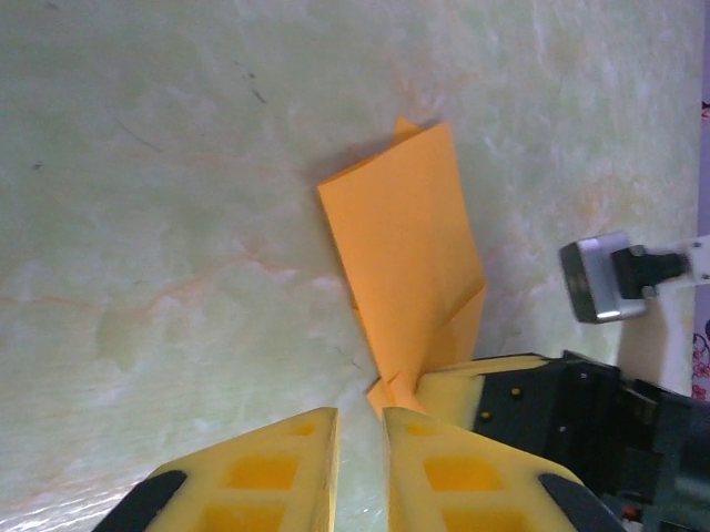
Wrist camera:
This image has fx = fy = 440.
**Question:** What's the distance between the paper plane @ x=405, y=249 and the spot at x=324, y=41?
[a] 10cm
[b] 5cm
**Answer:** [a] 10cm

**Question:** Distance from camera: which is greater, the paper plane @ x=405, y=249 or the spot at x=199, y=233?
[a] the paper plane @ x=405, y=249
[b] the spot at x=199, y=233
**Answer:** [a] the paper plane @ x=405, y=249

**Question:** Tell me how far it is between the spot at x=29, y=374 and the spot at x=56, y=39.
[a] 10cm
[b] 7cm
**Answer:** [a] 10cm

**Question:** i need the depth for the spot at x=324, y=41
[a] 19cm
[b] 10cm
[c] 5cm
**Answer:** [a] 19cm

